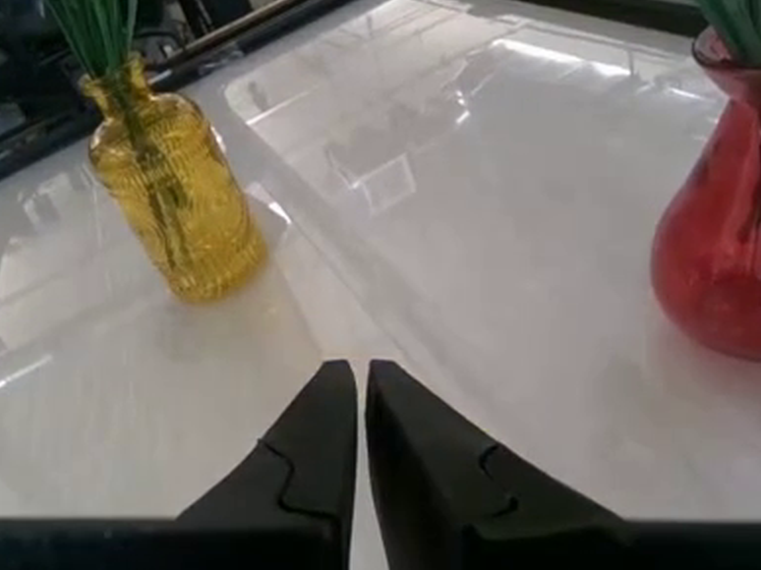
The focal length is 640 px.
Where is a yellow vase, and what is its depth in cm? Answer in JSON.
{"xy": [160, 162], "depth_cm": 30.0}
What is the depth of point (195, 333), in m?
0.339
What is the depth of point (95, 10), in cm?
27.7
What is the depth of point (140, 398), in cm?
31.5
